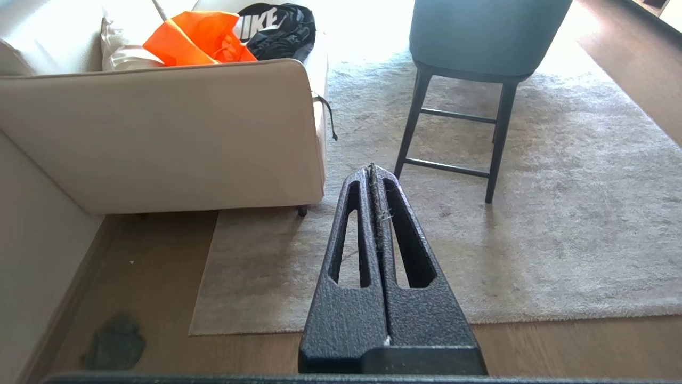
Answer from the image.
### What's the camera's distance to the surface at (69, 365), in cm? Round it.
about 102 cm

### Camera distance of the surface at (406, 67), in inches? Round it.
about 78 in

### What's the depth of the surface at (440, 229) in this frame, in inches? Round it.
about 50 in

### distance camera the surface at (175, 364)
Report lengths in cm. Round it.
about 103 cm

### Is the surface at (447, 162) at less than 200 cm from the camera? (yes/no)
yes

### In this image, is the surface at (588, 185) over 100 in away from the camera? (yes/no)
no

